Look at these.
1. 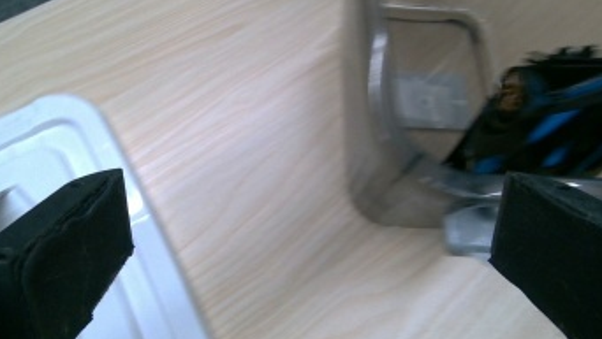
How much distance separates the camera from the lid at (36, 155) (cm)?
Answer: Around 25.4 cm
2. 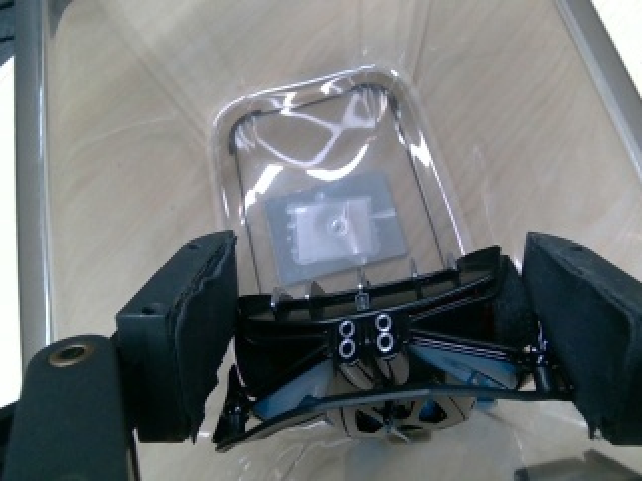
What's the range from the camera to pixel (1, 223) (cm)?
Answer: Around 27.4 cm
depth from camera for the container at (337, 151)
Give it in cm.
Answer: Around 25.9 cm
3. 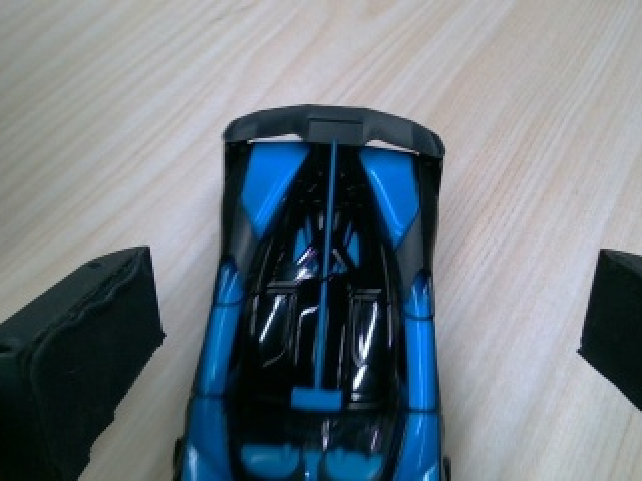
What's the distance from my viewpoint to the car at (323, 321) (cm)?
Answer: Around 11.0 cm
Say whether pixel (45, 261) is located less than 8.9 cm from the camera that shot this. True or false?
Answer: False
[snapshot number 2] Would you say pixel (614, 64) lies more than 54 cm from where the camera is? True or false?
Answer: False
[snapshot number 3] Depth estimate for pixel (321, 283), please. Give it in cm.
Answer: Around 11.4 cm
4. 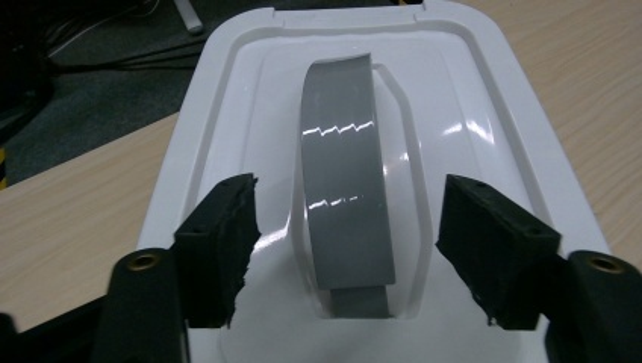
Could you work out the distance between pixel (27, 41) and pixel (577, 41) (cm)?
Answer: Around 177.7 cm
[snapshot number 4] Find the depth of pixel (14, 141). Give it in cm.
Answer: Around 122.5 cm
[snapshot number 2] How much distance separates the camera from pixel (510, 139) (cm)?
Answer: Around 24.7 cm
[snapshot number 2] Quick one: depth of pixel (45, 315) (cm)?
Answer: Around 25.3 cm
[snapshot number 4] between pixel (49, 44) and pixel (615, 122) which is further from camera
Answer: Pixel (49, 44)
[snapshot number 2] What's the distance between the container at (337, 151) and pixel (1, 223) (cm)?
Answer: Around 21.1 cm
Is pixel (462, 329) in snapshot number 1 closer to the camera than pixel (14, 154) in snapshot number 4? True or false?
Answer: True
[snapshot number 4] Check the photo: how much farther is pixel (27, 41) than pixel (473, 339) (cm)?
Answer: Around 109.2 cm
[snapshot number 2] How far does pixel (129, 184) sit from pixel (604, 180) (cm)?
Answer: Around 27.7 cm
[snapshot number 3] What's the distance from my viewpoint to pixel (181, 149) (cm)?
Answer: Around 17.4 cm
